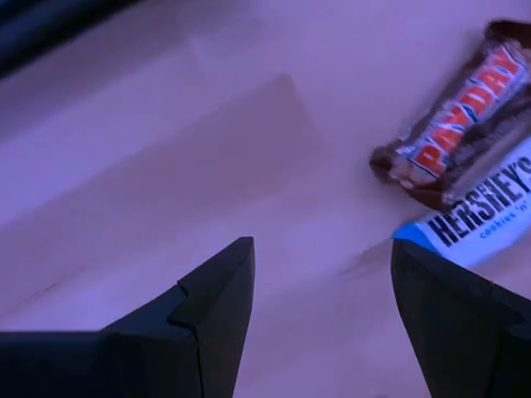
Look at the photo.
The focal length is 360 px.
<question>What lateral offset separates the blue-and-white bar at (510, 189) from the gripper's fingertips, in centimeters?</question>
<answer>right: 8.0 cm</answer>
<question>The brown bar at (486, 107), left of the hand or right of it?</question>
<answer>right</answer>
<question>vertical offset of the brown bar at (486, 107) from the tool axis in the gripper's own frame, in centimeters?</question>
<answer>up: 3.9 cm</answer>
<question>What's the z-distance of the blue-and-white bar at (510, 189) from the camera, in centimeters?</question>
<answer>15.2 cm</answer>
